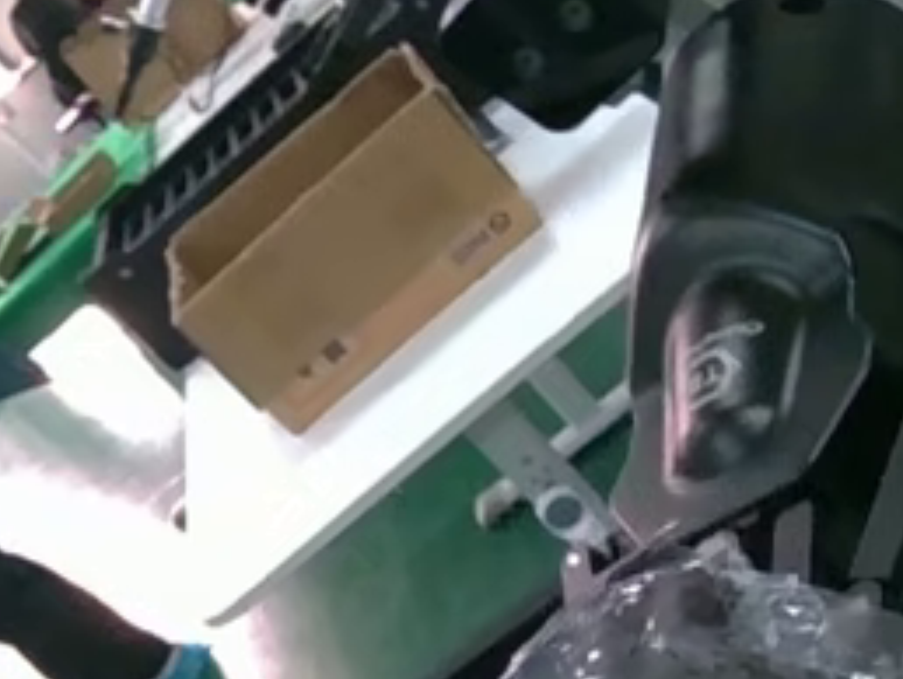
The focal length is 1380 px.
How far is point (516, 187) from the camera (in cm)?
119.5
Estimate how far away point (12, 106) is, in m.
5.999
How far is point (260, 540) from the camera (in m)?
1.139
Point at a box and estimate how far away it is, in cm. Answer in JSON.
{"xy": [365, 225], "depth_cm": 117.5}
